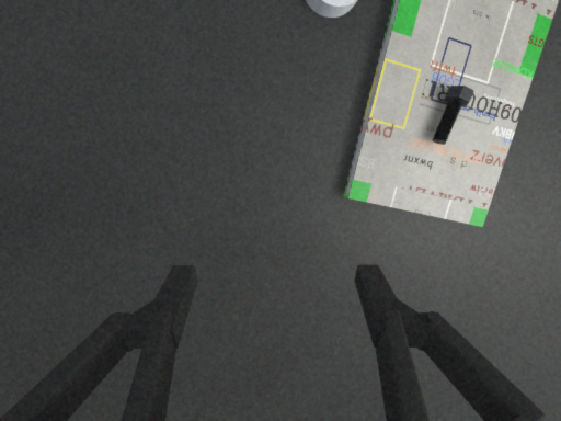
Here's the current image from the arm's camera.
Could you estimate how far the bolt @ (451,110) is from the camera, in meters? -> 0.248 m
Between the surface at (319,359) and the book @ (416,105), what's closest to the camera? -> The book @ (416,105)
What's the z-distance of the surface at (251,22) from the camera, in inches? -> 9.3 in
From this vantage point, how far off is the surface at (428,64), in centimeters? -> 25.1 cm
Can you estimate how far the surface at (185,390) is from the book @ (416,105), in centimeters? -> 34.9 cm
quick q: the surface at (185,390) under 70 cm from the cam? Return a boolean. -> True
